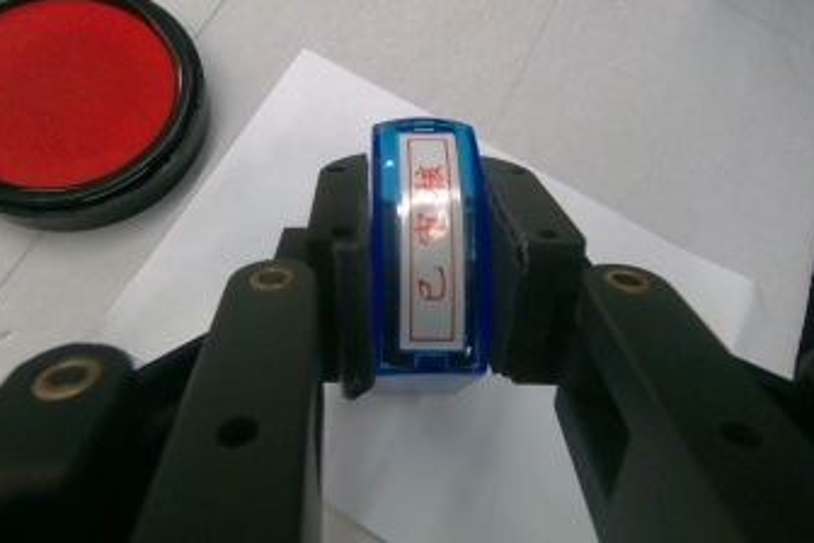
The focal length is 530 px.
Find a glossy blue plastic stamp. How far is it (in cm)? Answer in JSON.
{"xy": [430, 212], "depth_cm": 9.7}
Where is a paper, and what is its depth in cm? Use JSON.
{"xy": [451, 471], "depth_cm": 12.8}
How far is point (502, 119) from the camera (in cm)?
16.1
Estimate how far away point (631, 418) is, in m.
0.06
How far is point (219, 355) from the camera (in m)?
0.06
